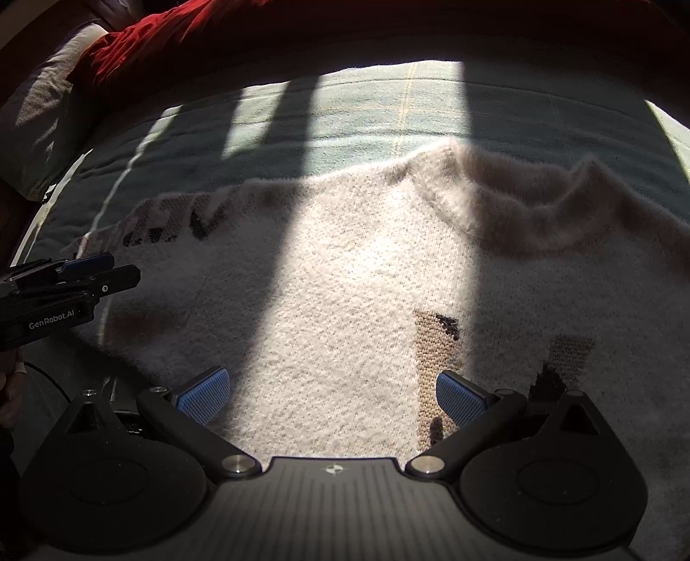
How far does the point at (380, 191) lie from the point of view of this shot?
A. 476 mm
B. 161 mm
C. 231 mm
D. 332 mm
C. 231 mm
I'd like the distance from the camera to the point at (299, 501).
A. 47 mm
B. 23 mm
A. 47 mm
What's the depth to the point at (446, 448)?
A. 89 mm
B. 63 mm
B. 63 mm
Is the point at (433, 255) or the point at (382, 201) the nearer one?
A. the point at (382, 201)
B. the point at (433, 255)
B. the point at (433, 255)
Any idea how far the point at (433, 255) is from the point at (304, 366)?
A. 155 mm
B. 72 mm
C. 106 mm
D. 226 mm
C. 106 mm
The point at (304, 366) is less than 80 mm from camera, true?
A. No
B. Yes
A. No
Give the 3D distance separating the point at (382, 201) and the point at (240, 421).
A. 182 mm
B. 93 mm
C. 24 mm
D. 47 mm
A. 182 mm
